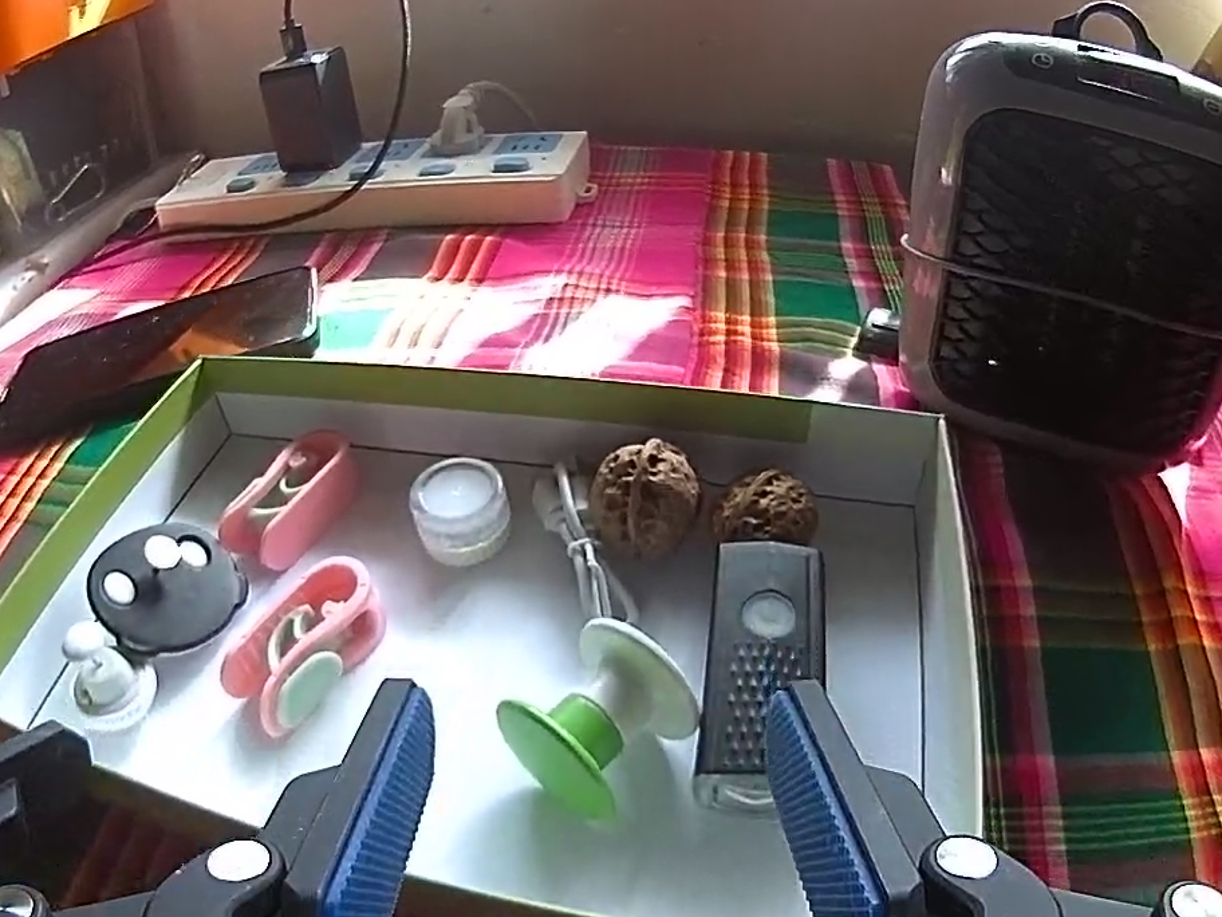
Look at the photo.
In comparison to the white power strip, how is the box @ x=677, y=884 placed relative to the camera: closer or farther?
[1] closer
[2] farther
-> 1
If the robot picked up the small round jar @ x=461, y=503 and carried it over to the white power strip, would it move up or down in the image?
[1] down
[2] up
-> 2
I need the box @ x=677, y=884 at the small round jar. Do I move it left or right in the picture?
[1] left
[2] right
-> 1
